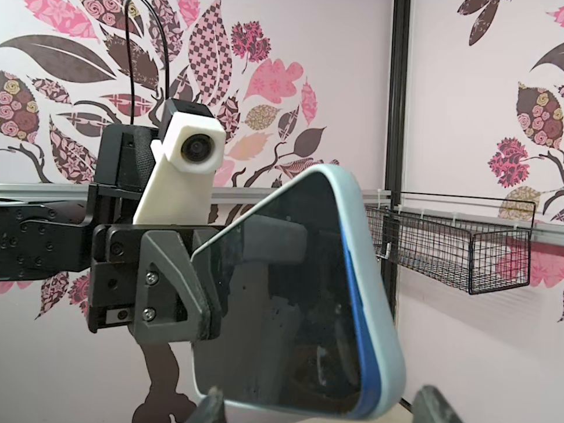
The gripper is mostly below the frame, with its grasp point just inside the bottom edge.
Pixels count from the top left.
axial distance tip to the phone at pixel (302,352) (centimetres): 3.3
